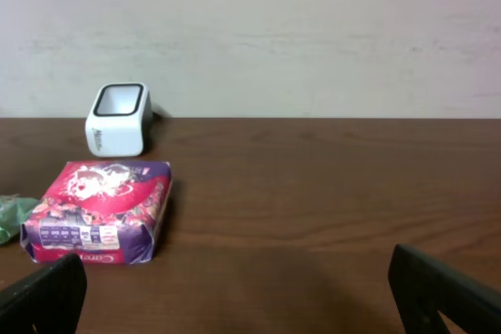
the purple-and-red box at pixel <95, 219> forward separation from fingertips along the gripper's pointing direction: 6.4in
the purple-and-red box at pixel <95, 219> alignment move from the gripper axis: Left: 5.0in, down: 3.5in
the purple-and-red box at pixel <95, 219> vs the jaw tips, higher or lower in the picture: Higher
